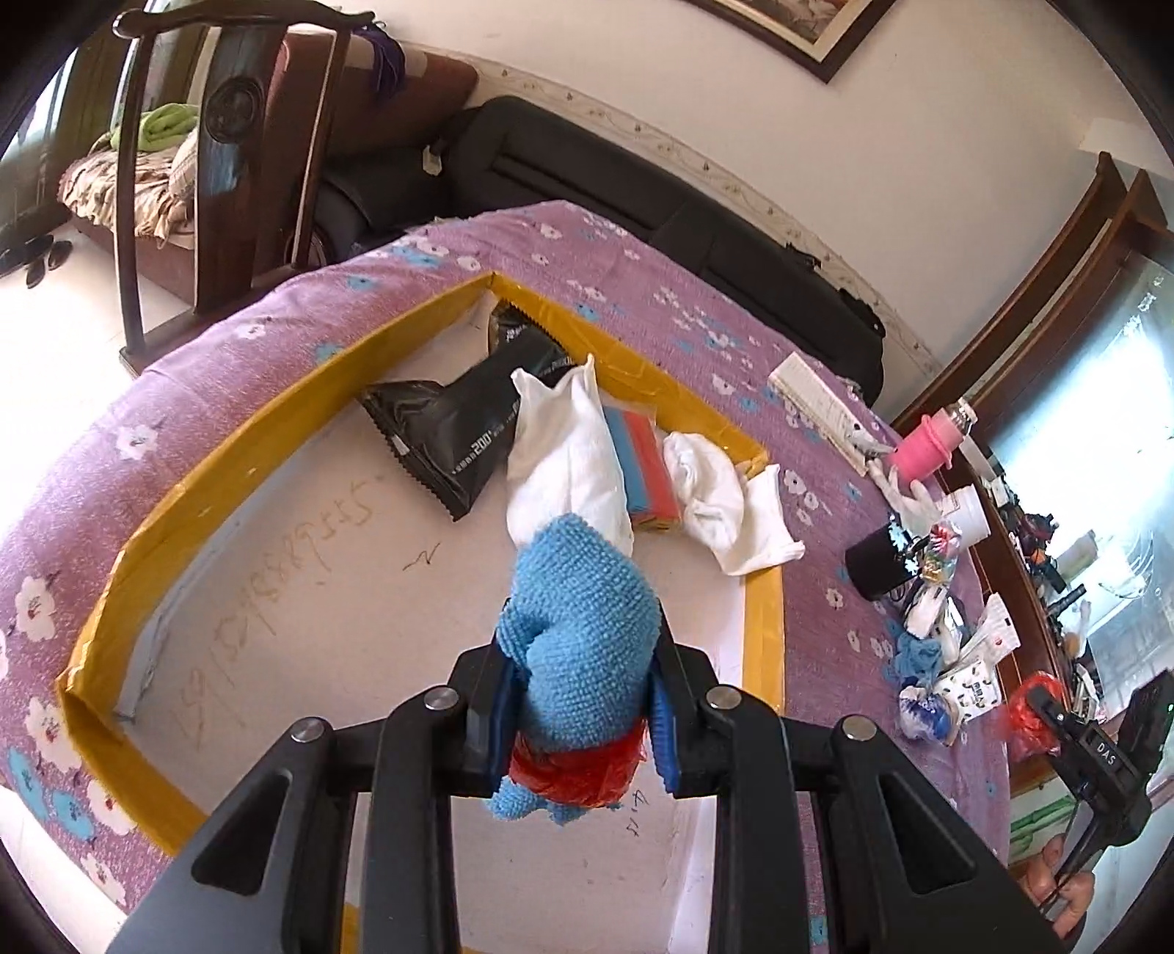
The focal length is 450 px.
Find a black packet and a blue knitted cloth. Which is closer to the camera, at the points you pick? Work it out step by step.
Black packet: pixel (450, 435), depth ≈ 18.7 cm
Blue knitted cloth: pixel (580, 617), depth ≈ 8.5 cm
Comparison: 8.5 < 18.7
Closer to the camera: blue knitted cloth
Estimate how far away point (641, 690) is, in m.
0.086
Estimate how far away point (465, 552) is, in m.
0.184
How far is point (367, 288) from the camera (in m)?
0.248
